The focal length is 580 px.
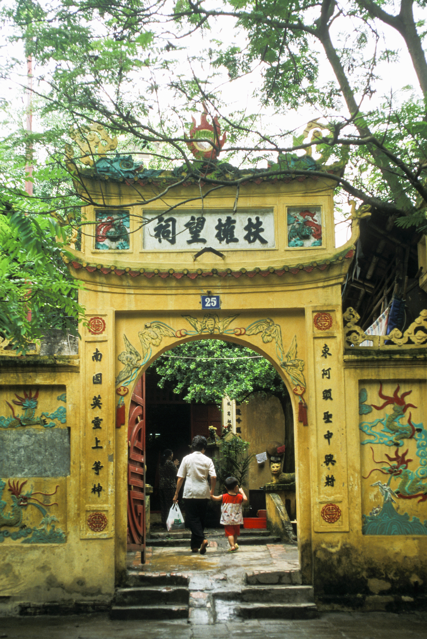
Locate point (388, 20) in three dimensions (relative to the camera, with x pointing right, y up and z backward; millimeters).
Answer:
(2279, 3894, -7496)

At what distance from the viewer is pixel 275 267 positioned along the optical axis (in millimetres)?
7145

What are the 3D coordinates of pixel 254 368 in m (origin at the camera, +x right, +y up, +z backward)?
(1.03, -1.22, -14.45)

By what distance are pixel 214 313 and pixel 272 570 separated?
10.5ft

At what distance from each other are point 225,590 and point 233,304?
3350mm

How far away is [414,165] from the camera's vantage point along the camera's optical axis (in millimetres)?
5820

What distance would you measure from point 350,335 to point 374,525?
231 centimetres

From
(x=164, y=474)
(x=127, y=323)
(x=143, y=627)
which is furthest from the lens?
(x=164, y=474)

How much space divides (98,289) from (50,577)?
3.40m

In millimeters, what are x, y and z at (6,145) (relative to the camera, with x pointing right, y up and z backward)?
(-2252, 1892, -6266)

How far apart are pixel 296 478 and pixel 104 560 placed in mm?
2456

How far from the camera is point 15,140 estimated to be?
18.0ft

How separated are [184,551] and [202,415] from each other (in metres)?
7.90

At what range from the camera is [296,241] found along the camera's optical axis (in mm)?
7445

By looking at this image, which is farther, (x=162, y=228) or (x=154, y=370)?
(x=154, y=370)

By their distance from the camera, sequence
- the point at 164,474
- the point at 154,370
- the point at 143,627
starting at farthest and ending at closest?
the point at 154,370
the point at 164,474
the point at 143,627

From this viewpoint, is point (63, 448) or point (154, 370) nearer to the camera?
point (63, 448)

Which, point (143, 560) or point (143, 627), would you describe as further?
point (143, 560)

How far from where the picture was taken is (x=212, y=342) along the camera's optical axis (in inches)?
582

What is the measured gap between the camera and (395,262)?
9.40 metres

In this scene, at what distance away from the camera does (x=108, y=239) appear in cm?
743

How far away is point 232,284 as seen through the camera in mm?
7289

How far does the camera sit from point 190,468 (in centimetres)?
822
